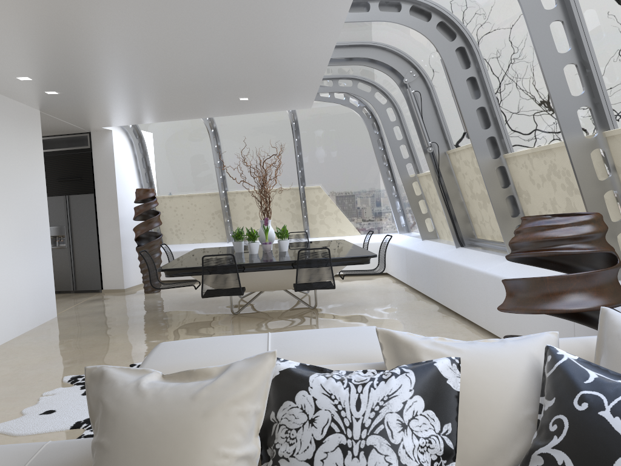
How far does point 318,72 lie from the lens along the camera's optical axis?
6.27 m

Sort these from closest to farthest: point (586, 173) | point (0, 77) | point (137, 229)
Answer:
point (586, 173) → point (0, 77) → point (137, 229)

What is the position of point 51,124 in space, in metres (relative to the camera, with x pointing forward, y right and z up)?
(8.60, -4.14, 1.74)

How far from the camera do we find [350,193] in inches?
401

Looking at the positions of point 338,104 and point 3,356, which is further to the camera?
point 338,104

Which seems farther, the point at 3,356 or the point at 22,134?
the point at 22,134

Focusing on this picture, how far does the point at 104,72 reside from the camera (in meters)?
5.72

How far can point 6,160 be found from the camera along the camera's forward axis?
6473 mm

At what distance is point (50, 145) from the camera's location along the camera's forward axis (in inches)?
437

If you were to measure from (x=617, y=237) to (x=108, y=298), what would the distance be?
7745 millimetres

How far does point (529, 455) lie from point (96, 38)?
4.62 meters

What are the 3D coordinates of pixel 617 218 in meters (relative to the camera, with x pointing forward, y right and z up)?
(3.75, 2.14, 0.10)

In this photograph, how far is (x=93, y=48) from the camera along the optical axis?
16.1 ft

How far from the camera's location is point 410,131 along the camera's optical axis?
26.1 feet

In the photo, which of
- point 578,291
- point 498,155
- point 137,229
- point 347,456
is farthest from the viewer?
point 137,229

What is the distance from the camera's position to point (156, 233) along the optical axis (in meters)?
9.60

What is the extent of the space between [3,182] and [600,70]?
624 centimetres

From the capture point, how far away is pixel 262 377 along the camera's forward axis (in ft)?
4.80

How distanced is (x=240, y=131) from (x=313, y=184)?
5.50 feet

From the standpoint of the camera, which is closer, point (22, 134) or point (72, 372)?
point (72, 372)

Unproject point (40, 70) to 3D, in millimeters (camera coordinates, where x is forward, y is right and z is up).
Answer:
(5487, -2750, 1661)

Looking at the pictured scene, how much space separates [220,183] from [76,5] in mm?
6440

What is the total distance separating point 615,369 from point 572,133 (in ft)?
7.94
